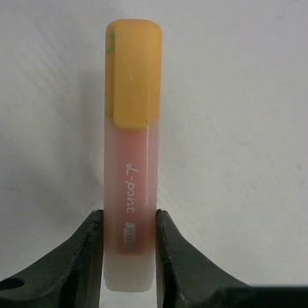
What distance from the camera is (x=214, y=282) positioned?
0.07m

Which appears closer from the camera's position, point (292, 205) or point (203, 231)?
point (203, 231)

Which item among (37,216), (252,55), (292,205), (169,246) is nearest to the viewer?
(169,246)

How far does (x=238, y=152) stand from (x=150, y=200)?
0.11 meters

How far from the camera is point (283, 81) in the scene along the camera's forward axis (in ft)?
0.78

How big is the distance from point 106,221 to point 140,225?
0.59 inches

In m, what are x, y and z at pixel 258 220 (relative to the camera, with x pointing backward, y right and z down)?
(-0.236, 0.077, 0.049)

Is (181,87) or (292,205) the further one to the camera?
(292,205)

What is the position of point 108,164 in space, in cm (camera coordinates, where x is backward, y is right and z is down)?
(-13.5, -1.9, 0.5)

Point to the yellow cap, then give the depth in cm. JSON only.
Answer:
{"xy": [133, 73], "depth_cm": 12.7}

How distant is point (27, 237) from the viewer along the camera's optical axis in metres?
0.18

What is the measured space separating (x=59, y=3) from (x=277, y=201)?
0.654 ft

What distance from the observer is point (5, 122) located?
0.17m

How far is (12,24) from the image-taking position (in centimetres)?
17.0

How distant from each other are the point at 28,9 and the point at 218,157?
5.74 inches

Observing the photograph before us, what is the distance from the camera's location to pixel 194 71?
210mm

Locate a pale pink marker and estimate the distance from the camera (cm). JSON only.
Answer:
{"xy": [129, 196], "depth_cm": 13.4}

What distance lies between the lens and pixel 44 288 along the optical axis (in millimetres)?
64

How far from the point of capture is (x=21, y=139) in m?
0.17
